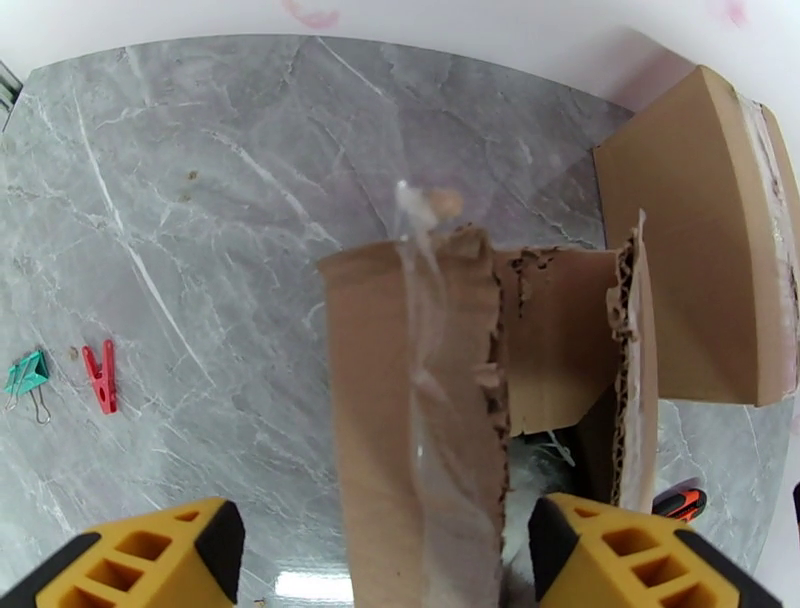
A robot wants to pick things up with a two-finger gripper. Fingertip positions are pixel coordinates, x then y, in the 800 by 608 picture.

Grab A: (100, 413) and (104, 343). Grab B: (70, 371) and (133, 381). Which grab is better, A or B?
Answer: B

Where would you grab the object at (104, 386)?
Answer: [[76, 377], [129, 379]]

